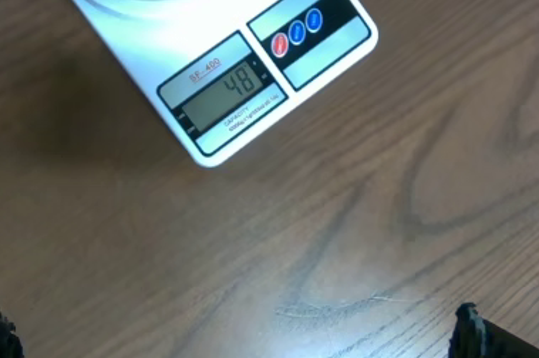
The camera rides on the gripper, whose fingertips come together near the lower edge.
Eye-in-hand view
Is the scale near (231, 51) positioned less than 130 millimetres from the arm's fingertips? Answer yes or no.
No.

